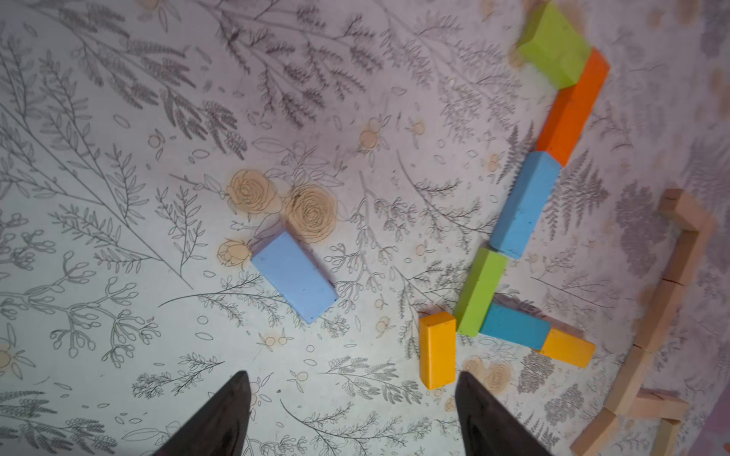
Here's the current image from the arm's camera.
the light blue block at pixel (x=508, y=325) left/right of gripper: right
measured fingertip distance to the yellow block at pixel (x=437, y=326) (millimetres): 141
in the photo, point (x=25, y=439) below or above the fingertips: below
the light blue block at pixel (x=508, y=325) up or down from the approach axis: down
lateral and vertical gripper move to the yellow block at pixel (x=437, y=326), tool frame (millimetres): right 69 / down 73
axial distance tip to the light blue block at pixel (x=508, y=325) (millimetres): 120
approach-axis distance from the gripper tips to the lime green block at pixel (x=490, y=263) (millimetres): 129
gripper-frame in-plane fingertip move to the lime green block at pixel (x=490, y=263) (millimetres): right 120 / down 34
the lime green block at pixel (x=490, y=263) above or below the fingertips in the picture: above
